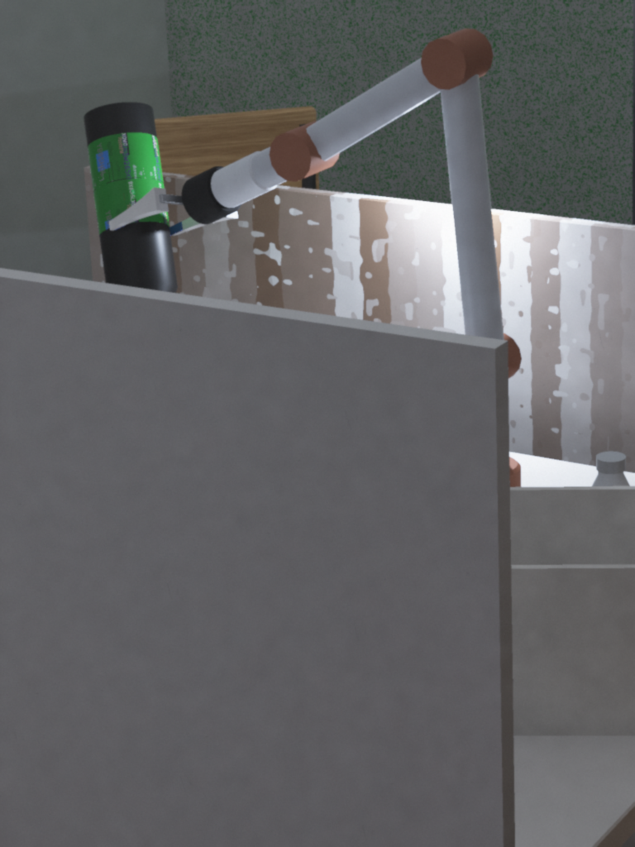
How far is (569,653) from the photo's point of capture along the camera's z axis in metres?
2.19

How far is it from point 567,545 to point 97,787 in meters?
0.57

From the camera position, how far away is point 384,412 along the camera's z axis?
1766mm

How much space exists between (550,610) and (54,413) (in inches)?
20.43

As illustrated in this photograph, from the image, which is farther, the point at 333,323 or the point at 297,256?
the point at 297,256

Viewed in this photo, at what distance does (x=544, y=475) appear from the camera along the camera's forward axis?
2.83 metres

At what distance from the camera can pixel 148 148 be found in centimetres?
295.4

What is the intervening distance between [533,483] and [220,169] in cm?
52.7

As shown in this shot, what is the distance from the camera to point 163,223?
294.4 centimetres

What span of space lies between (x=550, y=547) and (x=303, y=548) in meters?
0.57

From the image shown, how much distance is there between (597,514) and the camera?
2341 millimetres

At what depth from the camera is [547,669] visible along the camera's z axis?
2.19 metres

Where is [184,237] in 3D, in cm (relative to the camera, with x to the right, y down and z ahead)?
(-17.9, -25.0, 319.9)

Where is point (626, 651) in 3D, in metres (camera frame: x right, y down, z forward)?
(0.283, 0.209, 2.180)

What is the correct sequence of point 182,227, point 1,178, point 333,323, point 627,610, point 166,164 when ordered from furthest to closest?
point 1,178 → point 166,164 → point 182,227 → point 627,610 → point 333,323

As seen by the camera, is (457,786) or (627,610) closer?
(457,786)

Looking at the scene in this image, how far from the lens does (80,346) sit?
6.235 feet
